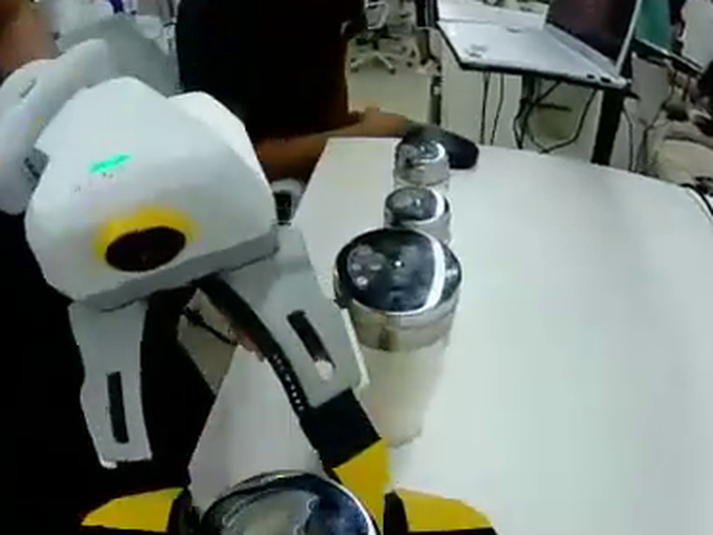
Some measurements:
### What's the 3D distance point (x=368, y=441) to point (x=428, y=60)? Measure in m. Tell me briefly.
They're about 3.757 metres apart.

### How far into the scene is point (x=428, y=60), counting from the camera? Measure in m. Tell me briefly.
The camera is 3.278 metres from point (x=428, y=60).

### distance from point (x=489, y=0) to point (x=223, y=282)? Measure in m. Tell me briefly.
The distance is about 3.218 metres.

